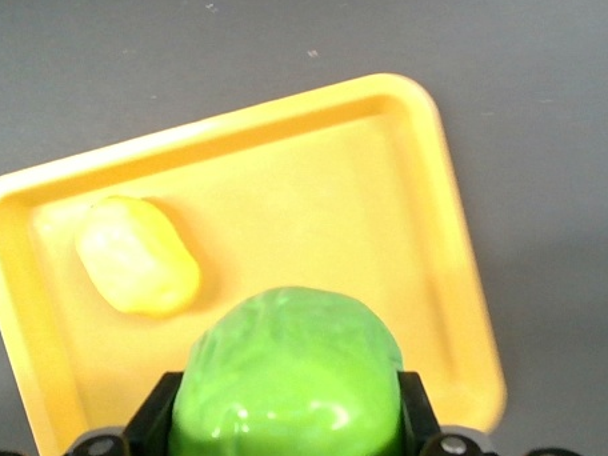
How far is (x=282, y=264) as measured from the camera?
37.1cm

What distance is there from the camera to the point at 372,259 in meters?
0.368

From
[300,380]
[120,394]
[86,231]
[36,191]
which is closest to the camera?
[300,380]

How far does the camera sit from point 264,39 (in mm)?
362

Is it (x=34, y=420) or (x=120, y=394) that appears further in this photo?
(x=120, y=394)

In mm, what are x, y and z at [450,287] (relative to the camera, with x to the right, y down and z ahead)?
(101, 41, 356)

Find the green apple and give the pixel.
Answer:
(284, 414)

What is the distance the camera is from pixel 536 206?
1.205 feet

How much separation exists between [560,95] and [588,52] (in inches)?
1.41

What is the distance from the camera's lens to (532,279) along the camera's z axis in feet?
1.217

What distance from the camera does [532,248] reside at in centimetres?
36.9

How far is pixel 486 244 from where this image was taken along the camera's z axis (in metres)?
0.369

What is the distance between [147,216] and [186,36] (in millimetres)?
132

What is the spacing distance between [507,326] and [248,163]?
0.221 m

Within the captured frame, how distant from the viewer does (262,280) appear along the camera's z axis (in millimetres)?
372

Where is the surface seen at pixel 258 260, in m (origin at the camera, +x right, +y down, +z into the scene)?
(-0.033, 0.023, 0.371)

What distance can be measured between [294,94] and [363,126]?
0.177 feet

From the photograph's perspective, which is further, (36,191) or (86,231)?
(36,191)
